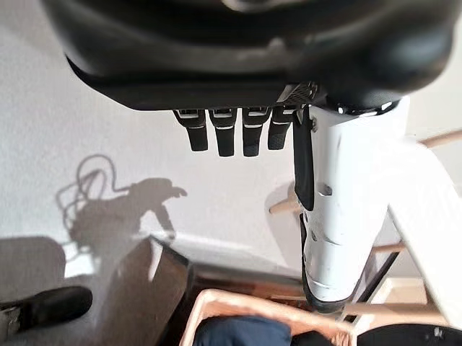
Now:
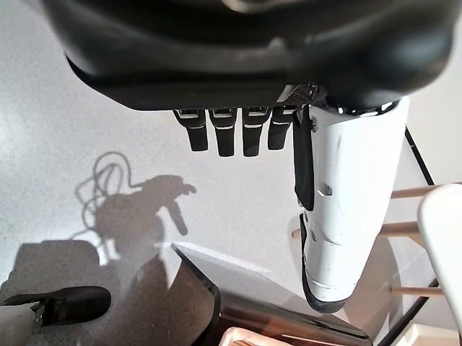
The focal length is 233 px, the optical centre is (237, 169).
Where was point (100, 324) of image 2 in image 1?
[84, 322]
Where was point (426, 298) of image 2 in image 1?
[397, 254]
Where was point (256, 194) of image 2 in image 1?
[231, 177]
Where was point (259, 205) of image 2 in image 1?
[234, 187]
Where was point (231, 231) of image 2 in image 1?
[209, 215]
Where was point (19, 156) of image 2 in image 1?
out of view
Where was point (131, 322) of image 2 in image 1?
[117, 315]
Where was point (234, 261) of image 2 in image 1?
[216, 243]
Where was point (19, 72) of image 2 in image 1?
out of view
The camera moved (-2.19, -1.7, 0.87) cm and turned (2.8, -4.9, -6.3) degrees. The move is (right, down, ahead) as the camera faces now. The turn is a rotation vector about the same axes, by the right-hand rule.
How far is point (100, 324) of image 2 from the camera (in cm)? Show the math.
In image 1: (84, 322)
Lens distortion: small
Corrected for the turn = (84, 322) rotated by (-2.8, 4.9, 6.3) degrees = (91, 313)
Disparity in y = 313 − 324 = -11 px
Pixels from centre = 313 − 169 = 144 px
Depth = (focal length × move down − pixels from centre × move ahead) / disparity = (233 × (-1.7) − 144 × 0.87) / (-11) = (-396.1 − 125.28) / (-11) = -521.38 / (-11) = 47.4 cm
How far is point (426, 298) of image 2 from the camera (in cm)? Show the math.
In image 1: (397, 254)
Lens distortion: small
Corrected for the turn = (397, 254) rotated by (-2.8, 4.9, 6.3) degrees = (420, 293)
Disparity in x = 420 − 426 = -6 px, too small to triangulate
Depth by eye ≈ 90.8 cm
